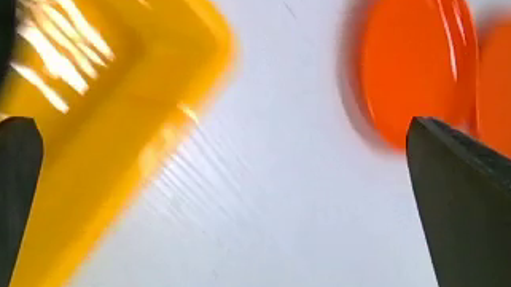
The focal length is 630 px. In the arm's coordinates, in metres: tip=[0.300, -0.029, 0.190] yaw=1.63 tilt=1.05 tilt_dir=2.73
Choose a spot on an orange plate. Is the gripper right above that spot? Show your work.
Orange plate: pixel (419, 43)
Where the gripper would land: (8, 97)
Gap right in the picture ~ 0.310 m
Gap up in the picture ~ 0.027 m
Picture right, in the arm's axes = (cos(yaw), sin(yaw)) = (cos(1.63), sin(1.63)) = (-0.059, 0.998)
Picture up, in the arm's axes = (-sin(yaw), cos(yaw)) = (-0.998, -0.059)
Move = gap right * picture right + gap up * picture up = 0.310 * (-0.059, 0.998) + 0.027 * (-0.998, -0.059) = (-0.045, 0.308) m
New position = tip + move = (0.300, -0.029) + (-0.045, 0.308) = (0.255, 0.279) m
Distance to move = sqrt((-0.045)**2 + 0.308**2) = 0.311 m
Lined up (within 0.02 m)? 0.311 >= 0.02, so no
